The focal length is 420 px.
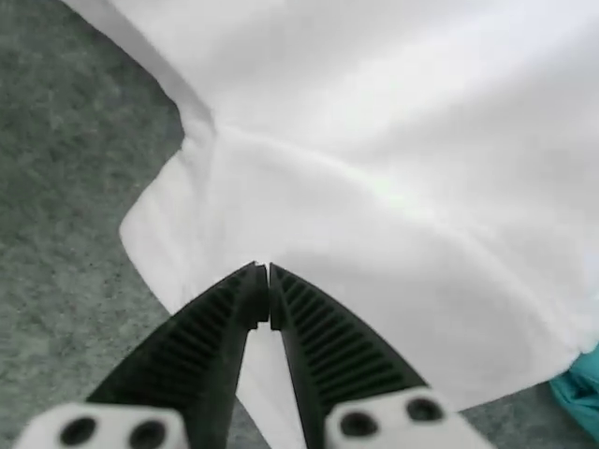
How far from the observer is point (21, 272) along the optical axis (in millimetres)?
136

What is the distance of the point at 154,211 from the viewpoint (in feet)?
0.44

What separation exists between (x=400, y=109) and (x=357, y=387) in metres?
0.08

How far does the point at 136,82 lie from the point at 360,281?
9.2 centimetres

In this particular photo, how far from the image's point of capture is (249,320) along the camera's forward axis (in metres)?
0.12

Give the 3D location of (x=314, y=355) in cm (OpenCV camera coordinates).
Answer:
(0.4, 3.0, 9.4)

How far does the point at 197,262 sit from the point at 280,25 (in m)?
0.08

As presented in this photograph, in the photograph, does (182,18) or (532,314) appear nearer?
(182,18)

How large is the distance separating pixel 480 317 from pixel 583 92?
3.13 inches

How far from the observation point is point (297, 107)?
0.13 m

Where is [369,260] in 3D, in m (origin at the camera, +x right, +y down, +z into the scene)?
(0.024, 0.013, 0.140)

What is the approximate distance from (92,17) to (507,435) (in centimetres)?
20.8

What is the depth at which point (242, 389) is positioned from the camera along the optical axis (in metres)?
0.15

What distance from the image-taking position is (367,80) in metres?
0.13

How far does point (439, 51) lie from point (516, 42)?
2.3cm

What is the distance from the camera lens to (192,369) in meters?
0.09

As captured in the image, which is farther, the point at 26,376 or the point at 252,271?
the point at 26,376

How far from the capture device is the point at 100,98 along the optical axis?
0.399 feet

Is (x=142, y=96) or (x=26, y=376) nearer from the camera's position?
(x=142, y=96)

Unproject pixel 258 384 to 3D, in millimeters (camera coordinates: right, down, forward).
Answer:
(-13, 60, 155)

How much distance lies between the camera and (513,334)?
0.15 m
